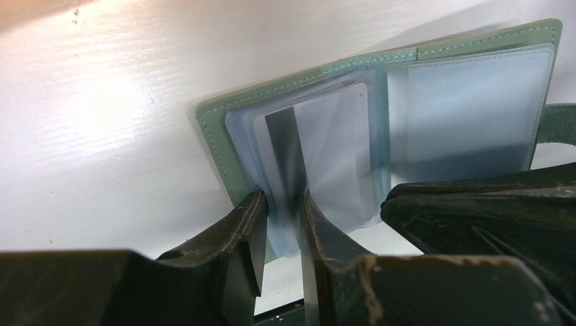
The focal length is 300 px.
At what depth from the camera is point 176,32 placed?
0.110m

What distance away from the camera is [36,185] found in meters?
0.122

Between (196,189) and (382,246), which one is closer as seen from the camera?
(196,189)

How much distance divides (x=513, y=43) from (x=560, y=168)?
2.32 inches

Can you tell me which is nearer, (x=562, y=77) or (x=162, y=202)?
(x=162, y=202)

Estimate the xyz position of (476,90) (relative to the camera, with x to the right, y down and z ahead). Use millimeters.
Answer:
(80, -33, 127)

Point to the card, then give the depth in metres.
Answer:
(285, 145), 0.134 metres

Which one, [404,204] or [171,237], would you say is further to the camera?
[171,237]

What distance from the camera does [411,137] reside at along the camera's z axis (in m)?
0.144

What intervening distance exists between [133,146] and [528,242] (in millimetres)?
156

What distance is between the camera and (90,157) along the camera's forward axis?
0.123 meters

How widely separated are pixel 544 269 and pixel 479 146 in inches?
2.29

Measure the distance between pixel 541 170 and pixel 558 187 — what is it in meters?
0.016

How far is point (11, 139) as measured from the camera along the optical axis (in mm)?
112

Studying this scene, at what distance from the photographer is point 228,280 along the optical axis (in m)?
0.074

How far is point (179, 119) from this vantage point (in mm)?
126

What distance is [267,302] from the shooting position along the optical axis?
0.202 m

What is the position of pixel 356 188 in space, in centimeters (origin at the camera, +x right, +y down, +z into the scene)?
(3.4, 1.2, 15.8)
